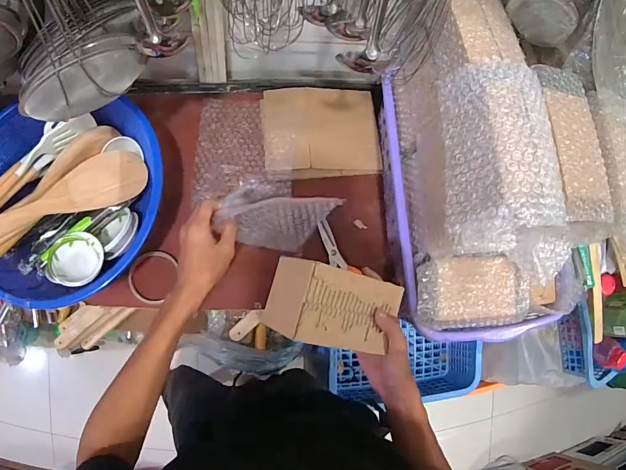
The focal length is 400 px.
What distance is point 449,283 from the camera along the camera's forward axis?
493mm

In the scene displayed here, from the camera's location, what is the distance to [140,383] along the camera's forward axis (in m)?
0.394

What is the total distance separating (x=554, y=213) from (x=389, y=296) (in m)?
0.206

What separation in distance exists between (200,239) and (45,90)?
258mm

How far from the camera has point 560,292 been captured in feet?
1.811

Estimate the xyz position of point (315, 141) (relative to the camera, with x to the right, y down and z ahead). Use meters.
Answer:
(0.005, -0.158, 0.672)

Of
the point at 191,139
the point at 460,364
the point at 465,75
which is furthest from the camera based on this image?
the point at 460,364

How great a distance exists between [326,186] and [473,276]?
0.973 feet

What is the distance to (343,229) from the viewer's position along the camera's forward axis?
66.9 cm

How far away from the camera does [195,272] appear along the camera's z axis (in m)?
0.471

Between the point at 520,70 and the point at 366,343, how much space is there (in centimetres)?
34.0

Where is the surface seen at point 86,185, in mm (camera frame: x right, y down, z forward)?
(-319, -66, 498)

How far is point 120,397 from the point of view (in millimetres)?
378

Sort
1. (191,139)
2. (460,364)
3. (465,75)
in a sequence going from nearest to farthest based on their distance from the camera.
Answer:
(465,75) → (191,139) → (460,364)

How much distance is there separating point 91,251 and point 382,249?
0.461m

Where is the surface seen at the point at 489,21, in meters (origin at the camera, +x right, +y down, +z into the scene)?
(0.215, -0.236, 0.384)

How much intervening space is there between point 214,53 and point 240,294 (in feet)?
1.282

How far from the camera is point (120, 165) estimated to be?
1.782 feet

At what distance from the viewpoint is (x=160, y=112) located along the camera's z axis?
2.069 feet

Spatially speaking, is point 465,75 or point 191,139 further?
point 191,139

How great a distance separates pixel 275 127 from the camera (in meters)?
0.672
